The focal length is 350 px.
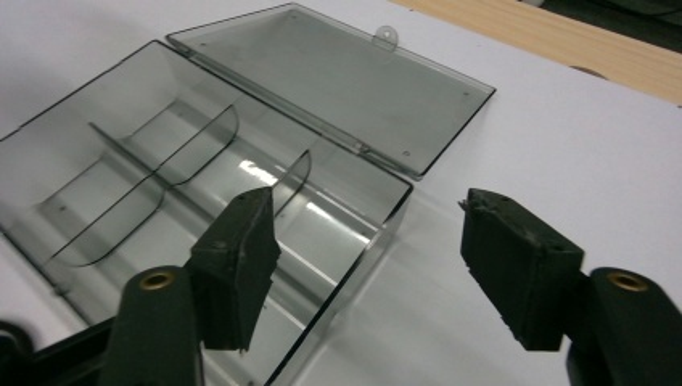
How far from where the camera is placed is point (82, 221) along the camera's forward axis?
0.656 feet

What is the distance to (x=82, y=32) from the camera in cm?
28.9

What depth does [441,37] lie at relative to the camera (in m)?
0.274

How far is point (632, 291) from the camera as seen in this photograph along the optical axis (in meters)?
0.061

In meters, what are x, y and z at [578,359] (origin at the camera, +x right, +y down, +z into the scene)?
(0.044, 0.031, 0.064)

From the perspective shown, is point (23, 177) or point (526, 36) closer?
point (23, 177)

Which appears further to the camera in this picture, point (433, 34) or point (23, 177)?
point (433, 34)

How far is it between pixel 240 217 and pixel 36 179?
0.191 meters

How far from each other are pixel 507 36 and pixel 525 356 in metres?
0.268

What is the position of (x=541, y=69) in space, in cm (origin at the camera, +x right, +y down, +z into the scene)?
(14.6, -8.9, 25.2)

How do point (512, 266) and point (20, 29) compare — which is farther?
point (20, 29)

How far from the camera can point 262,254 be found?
8.3 cm

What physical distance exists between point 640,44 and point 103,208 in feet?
1.406

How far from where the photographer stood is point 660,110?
0.754 feet

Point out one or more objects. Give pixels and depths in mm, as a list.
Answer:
- box [145,151]: 225 mm
- lid [338,79]: 253 mm

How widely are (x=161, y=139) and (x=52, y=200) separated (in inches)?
2.80

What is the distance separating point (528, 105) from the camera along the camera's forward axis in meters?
0.236

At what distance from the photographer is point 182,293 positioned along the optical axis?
0.062m
